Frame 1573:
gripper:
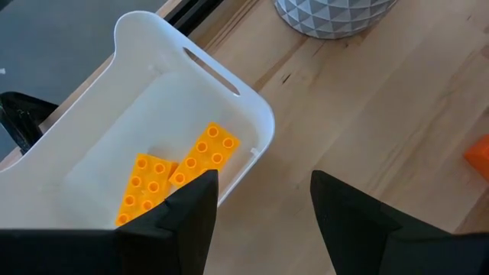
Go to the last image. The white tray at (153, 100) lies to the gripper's left.
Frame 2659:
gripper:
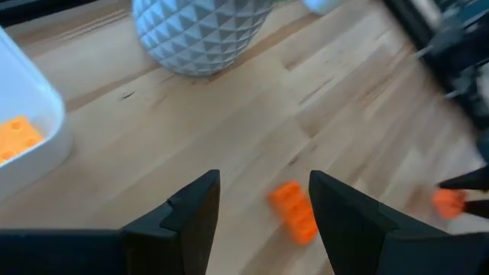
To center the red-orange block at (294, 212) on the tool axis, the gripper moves 4.3 centimeters to the right and 11.3 centimeters down.
